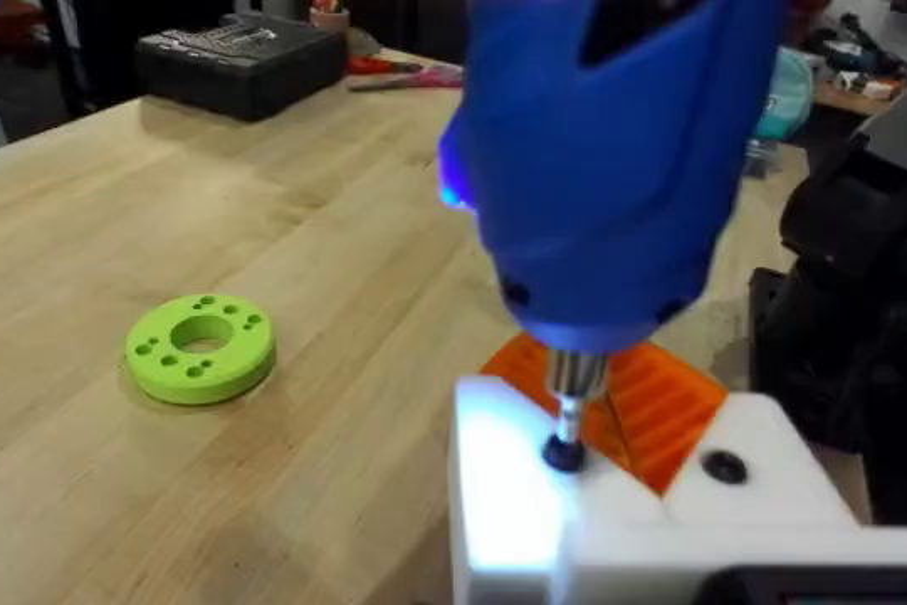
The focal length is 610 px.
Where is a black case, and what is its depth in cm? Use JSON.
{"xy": [237, 69], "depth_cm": 67.2}
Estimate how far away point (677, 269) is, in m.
0.120
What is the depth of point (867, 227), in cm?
34.6
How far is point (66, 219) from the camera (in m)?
0.508
